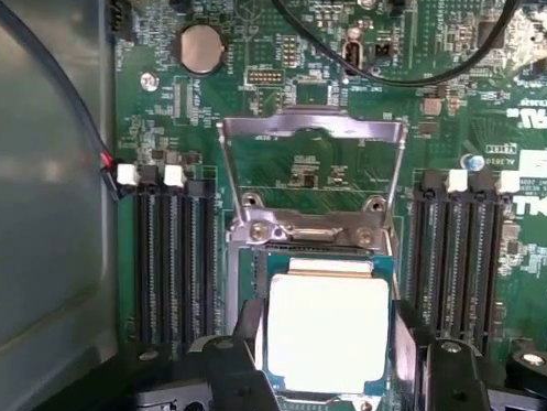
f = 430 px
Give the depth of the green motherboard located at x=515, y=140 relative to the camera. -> Roughly 0.180 m from the viewpoint.
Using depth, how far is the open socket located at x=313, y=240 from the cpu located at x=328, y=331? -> approx 0.057 m
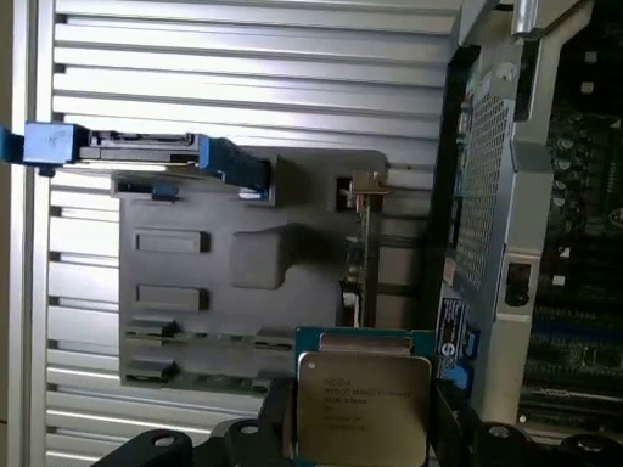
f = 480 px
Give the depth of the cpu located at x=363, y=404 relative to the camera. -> Roughly 0.133 m from the viewpoint.
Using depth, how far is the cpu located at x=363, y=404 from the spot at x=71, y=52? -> approx 0.393 m
